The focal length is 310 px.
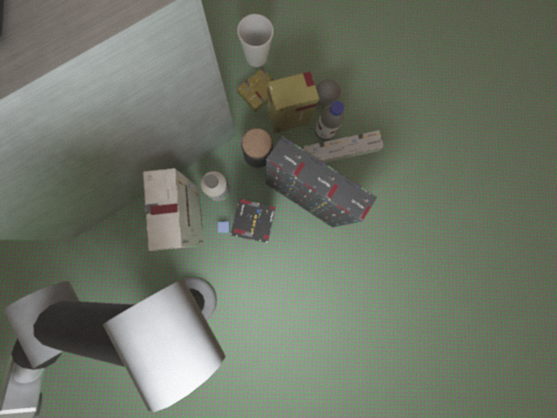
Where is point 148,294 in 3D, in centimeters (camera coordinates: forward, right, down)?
(77.5, -32.6, 21.5)

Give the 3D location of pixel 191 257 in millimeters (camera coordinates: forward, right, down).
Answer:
(790, -223, 123)

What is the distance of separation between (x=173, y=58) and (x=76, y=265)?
0.615m

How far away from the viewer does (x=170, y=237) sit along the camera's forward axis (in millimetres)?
576

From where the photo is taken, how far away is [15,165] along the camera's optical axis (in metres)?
0.417

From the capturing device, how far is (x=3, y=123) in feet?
1.134

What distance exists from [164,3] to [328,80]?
53.2cm

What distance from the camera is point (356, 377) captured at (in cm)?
77.8

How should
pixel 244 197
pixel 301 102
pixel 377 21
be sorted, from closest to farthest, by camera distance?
pixel 301 102
pixel 244 197
pixel 377 21

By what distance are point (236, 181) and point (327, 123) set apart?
10.84 inches

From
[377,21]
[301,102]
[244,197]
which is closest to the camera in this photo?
[301,102]

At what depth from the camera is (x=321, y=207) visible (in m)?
0.667

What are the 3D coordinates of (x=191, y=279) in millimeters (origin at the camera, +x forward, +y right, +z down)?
(750, -210, 172)

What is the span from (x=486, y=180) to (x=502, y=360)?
473mm

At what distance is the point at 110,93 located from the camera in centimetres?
40.5

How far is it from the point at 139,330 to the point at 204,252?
0.502m

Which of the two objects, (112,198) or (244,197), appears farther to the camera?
(244,197)

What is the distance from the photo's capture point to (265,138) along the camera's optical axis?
727 millimetres

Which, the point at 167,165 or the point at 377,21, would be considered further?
the point at 377,21

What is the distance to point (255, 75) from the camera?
0.821 m

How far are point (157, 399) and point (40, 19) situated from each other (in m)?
0.407

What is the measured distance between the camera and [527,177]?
33.66 inches
